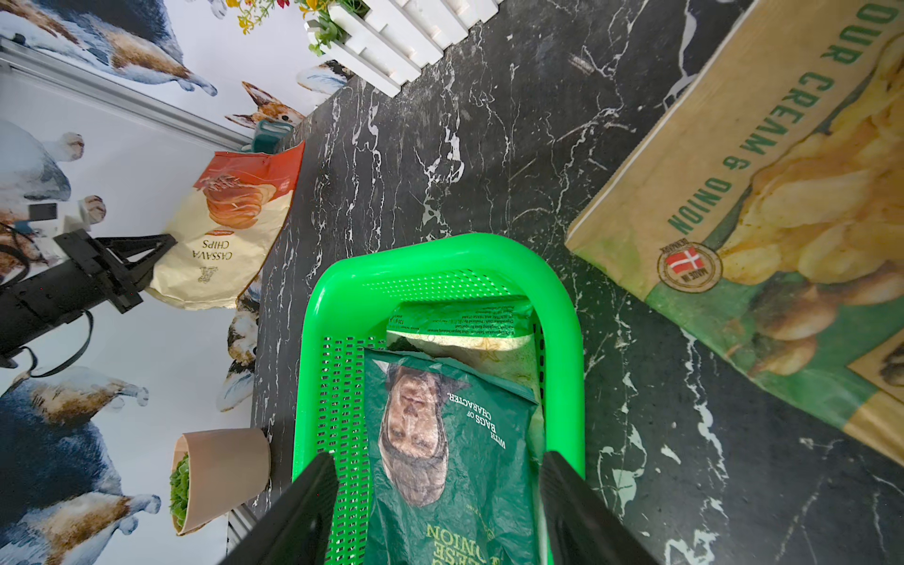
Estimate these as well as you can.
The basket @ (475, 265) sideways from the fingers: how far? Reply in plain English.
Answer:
For the basket: 21 mm to the right.
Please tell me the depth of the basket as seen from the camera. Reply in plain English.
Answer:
That's 198 mm.
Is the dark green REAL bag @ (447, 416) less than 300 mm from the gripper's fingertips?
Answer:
Yes.
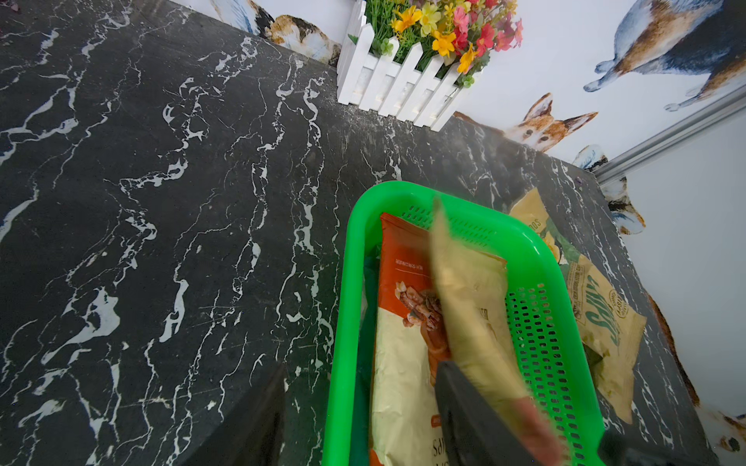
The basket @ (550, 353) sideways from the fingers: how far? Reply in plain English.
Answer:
For the basket: 206 mm to the right.
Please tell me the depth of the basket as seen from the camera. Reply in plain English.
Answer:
That's 289 mm.
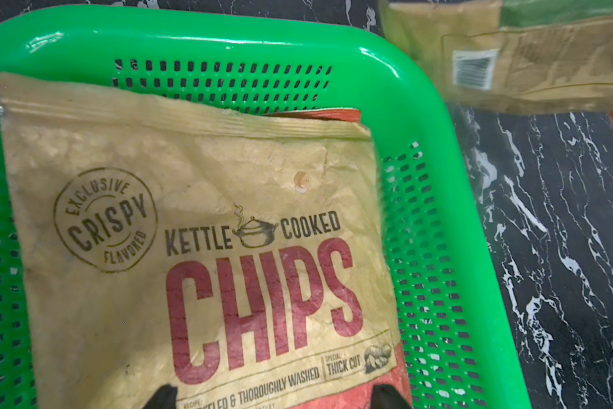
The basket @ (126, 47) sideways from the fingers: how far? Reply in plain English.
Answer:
For the basket: 76 mm to the left.
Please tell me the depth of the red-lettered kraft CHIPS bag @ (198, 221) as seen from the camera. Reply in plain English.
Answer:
That's 172 mm.
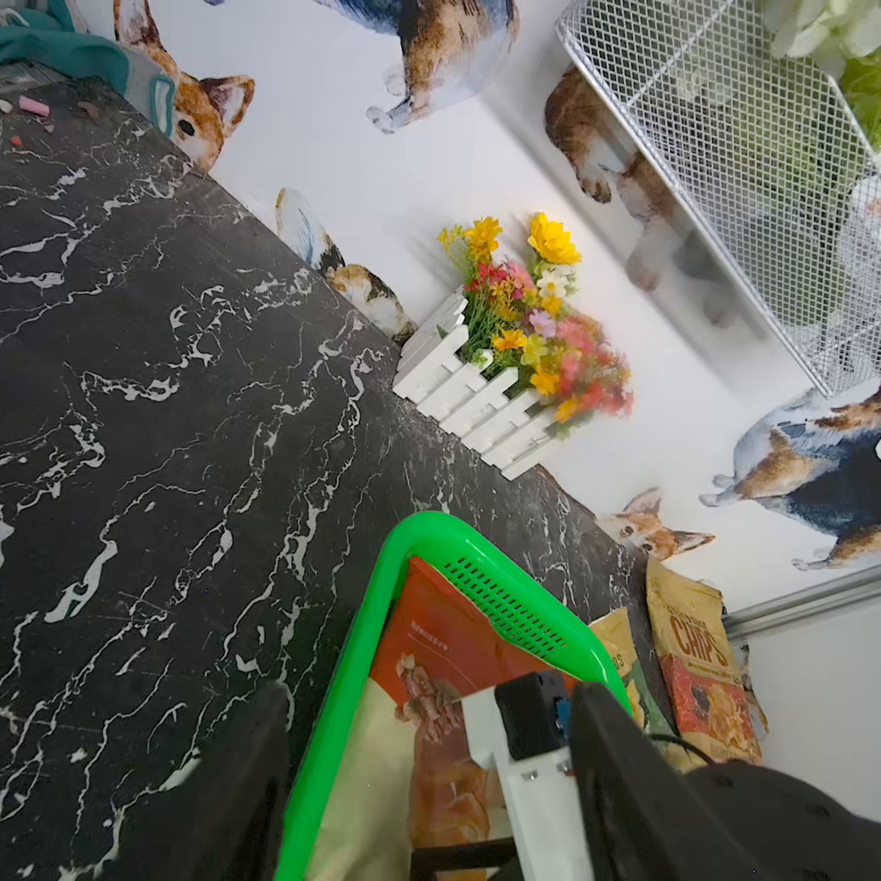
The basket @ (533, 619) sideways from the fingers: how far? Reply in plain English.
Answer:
For the basket @ (533, 619): 81 mm to the right.
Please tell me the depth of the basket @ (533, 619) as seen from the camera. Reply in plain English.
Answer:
That's 413 mm.
